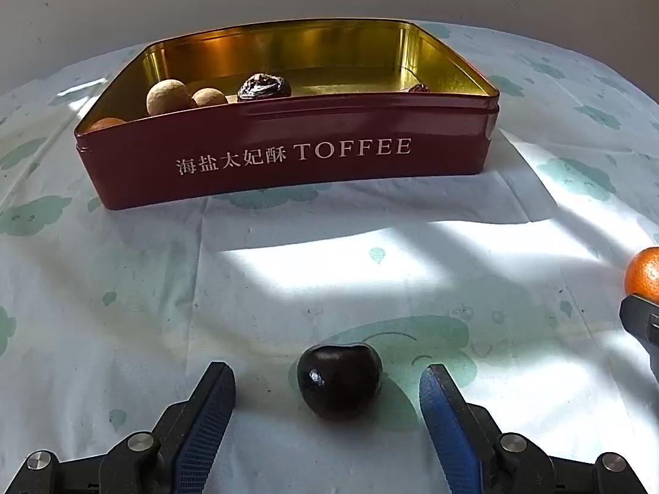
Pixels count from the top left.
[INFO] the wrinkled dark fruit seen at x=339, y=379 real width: 25 mm
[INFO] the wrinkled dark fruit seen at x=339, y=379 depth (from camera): 107 mm
